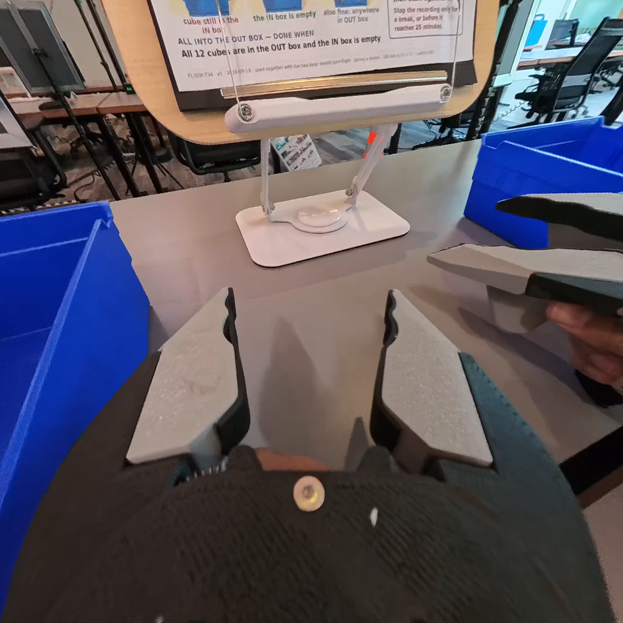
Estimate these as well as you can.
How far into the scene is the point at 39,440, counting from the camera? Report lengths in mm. 90 mm, roughly.
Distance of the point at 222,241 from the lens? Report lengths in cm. I'd say 35.9 cm.
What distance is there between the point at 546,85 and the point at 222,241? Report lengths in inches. Best guess: 161.5 in.
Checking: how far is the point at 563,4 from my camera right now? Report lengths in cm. 450.3 cm.
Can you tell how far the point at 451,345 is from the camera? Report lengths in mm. 92 mm from the camera.
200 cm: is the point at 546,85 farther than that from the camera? yes
